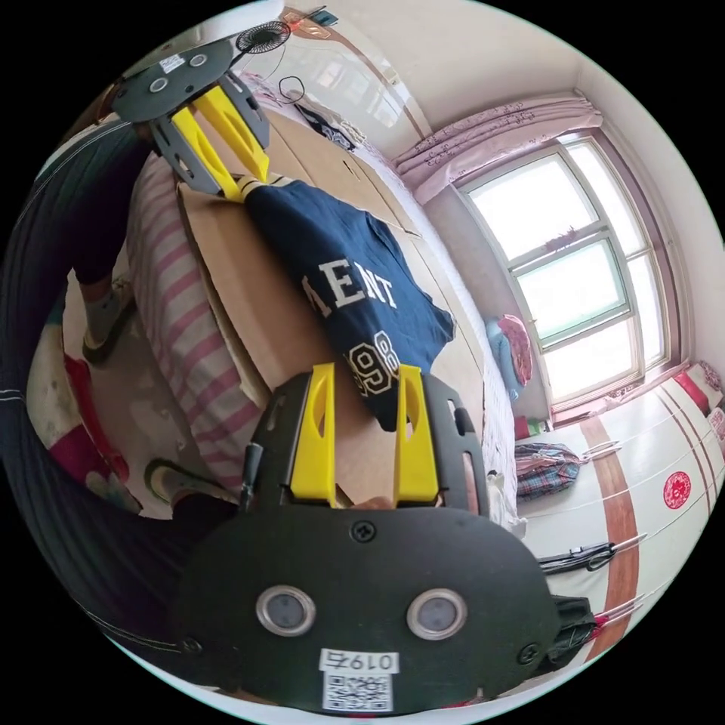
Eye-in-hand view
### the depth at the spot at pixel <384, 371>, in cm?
approximately 22.1 cm

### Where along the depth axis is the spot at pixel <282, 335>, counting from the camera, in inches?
approximately 8.9 in

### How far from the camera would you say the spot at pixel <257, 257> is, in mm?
approximately 227 mm

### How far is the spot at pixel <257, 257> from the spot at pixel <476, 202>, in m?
approximately 3.365 m

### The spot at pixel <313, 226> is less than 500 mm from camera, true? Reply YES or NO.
YES

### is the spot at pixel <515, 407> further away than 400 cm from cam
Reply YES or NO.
NO

